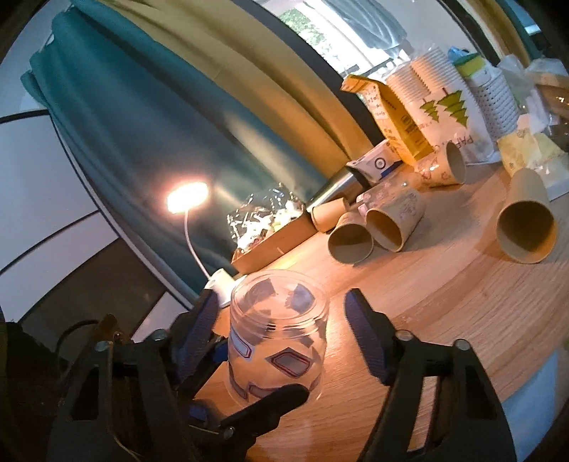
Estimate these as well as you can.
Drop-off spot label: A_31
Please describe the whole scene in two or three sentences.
A black gripper holds a cup with a printed pattern over a wooden table, and the view is tilted. Several paper cups lie on their sides on the table, with packages, bags and stacked cups further back. Teal and tan curtains hang behind the table.
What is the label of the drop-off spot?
A_31
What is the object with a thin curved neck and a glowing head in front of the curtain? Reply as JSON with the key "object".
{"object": "desk lamp"}
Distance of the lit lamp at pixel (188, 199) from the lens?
52.0 centimetres
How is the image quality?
The picture is mostly clear, though the view is tilted and distorted by a wide-angle lens.
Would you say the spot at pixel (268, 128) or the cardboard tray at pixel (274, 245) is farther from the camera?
the cardboard tray at pixel (274, 245)
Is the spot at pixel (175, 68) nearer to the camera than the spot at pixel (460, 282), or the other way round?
the spot at pixel (460, 282)
